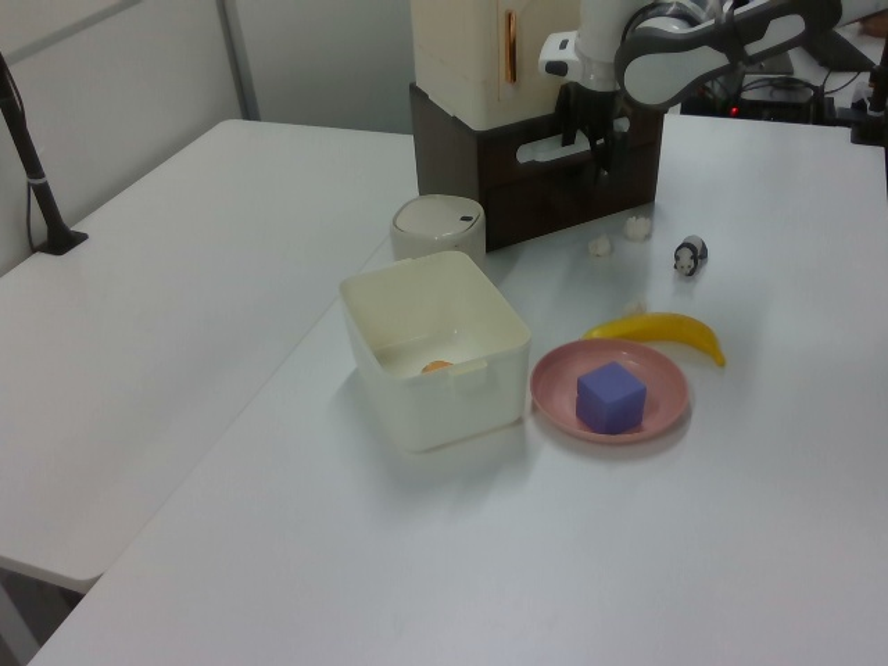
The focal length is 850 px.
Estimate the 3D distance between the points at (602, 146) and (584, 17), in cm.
21.0
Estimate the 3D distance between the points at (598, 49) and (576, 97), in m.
0.098
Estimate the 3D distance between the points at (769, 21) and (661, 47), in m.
0.120
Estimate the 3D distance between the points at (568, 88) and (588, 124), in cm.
7.5
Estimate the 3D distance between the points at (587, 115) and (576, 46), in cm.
10.4
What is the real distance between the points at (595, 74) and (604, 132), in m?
0.106
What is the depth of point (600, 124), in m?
1.214
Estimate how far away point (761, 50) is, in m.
0.942
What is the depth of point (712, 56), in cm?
96.2
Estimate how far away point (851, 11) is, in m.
0.900
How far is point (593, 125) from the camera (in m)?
1.231
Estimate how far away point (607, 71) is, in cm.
112.5
